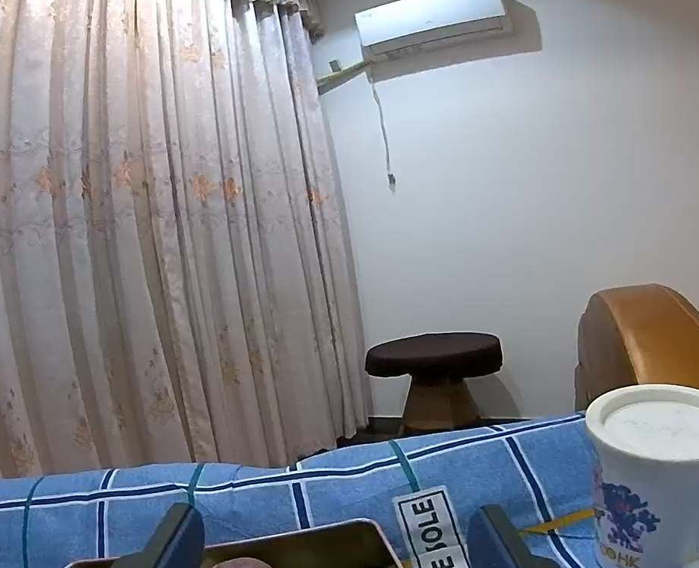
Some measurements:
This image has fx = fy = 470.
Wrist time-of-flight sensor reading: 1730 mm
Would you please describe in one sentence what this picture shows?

A gripper's view over a blue checked cloth with a tray and a white cup on it, in a room with floral curtains, a dark-topped stool, a brown leather seat and a wall-mounted air conditioner.

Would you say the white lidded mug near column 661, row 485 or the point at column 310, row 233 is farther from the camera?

The point at column 310, row 233.

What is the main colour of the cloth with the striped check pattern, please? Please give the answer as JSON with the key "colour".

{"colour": "blue"}

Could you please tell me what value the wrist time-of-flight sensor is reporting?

The wrist time-of-flight sensor is reporting 1730 mm.

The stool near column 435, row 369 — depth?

1.89 m.

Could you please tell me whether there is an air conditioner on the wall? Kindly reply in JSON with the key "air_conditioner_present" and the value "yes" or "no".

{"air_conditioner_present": "yes"}

